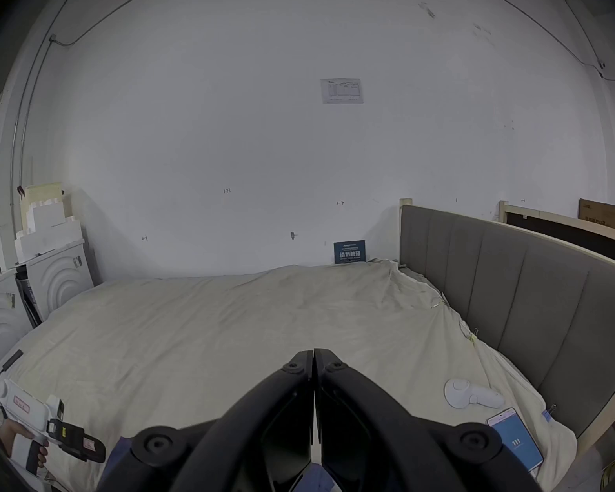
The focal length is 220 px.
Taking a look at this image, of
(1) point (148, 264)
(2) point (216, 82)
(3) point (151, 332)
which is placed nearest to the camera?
(3) point (151, 332)

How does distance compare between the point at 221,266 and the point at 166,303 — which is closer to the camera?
the point at 166,303

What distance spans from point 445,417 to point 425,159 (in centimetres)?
126.2

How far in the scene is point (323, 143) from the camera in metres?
1.114

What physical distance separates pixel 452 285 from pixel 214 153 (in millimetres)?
1288

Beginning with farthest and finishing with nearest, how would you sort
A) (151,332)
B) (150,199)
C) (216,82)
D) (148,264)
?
(148,264) → (150,199) → (216,82) → (151,332)

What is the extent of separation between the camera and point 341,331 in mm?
607

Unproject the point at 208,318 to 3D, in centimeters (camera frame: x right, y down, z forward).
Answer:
(-36.6, 26.0, 73.7)

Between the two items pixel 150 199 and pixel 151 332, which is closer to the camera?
pixel 151 332

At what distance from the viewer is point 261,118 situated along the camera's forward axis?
107.8cm

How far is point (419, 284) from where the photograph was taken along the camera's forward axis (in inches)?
29.59

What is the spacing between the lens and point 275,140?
3.639 ft

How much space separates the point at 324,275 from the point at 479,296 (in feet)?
2.278

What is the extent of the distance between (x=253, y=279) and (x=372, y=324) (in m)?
0.666

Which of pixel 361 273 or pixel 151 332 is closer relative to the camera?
pixel 151 332

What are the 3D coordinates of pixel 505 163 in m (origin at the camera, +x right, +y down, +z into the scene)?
(1.405, -0.614, 1.100)

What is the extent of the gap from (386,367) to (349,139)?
3.567 feet

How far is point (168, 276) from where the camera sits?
1.283 m

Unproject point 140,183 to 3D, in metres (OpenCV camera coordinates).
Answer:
(-1.072, -0.411, 1.141)

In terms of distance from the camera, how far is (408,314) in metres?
0.621

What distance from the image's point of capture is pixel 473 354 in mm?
399

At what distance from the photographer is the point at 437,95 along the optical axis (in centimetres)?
101.7

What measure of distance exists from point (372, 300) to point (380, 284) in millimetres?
135
